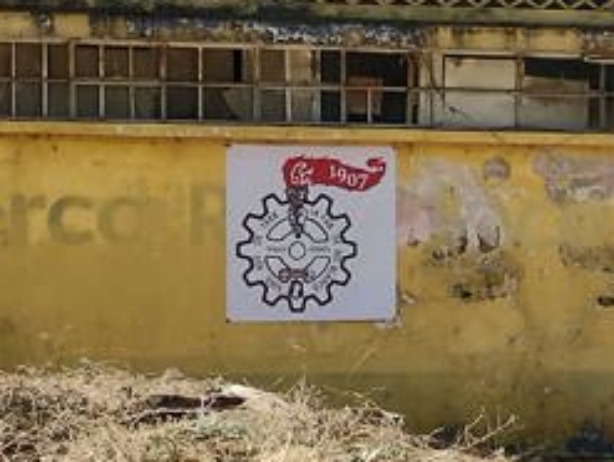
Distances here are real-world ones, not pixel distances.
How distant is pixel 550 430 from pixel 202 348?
8.22 ft

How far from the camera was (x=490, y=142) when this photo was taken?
12484 mm

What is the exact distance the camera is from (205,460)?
23.4ft

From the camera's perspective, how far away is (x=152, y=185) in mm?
12105

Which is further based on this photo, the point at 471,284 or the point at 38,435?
the point at 471,284

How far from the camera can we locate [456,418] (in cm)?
1251

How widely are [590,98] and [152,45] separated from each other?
308cm

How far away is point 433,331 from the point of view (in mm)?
12507

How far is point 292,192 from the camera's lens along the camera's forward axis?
40.3 feet

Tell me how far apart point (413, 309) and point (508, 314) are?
0.67 m

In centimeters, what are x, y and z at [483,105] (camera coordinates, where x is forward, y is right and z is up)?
(1265, 122, 86)

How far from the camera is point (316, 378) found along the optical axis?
40.4 ft

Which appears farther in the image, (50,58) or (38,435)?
(50,58)

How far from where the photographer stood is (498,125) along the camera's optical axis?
12.7 m

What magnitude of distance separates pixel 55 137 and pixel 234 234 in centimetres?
132

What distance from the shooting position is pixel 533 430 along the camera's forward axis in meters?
12.6

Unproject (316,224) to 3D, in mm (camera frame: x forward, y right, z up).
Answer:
(12314, 67, 41)

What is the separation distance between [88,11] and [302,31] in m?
1.39

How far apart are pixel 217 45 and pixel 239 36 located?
159mm

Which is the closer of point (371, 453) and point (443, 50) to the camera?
point (371, 453)

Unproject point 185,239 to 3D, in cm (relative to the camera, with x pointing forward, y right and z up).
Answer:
(1215, -80, -6)
